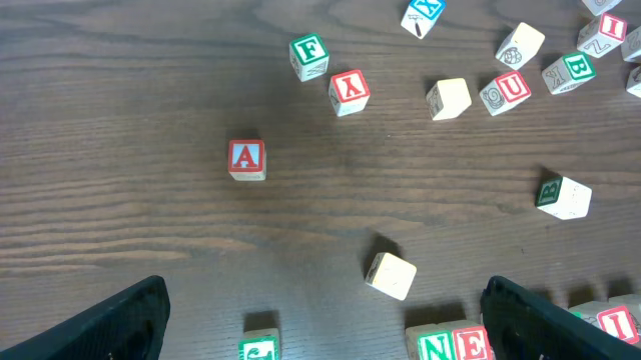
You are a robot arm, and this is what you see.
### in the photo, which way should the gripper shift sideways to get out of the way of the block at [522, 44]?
left

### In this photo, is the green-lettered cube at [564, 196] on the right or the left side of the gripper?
right

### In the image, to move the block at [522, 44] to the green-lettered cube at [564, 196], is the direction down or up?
down

